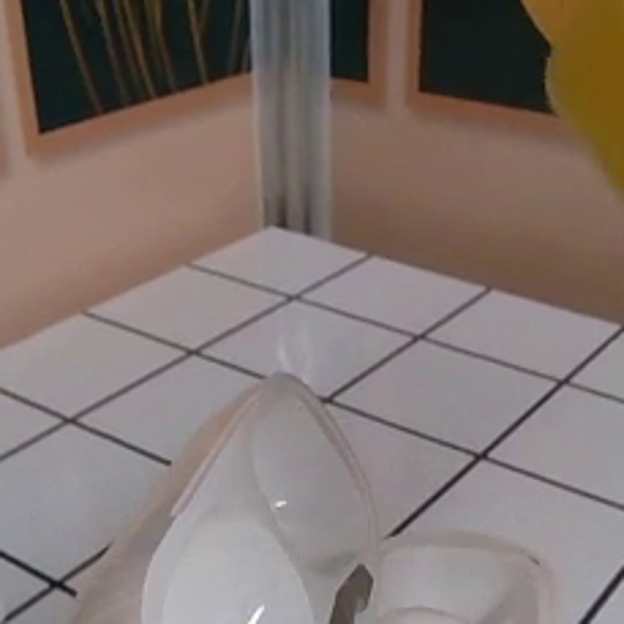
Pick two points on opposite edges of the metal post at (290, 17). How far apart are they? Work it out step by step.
Actual size: about 5.6 cm
Opposite edges: (252, 17), (328, 17)
Size in pixels = 328 - 252 = 76 px
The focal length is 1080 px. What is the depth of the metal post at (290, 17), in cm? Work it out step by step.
Depth = focal length * actual size / size in pixels = 1080 * 5.6 / 76 = 79.6 cm
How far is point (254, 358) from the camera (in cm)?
65.2
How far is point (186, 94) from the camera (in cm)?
75.1
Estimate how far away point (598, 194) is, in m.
0.741
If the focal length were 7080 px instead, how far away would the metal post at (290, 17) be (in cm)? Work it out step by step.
Depth = focal length * actual size / size in pixels = 7080 * 5.6 / 76 = 521.7 cm
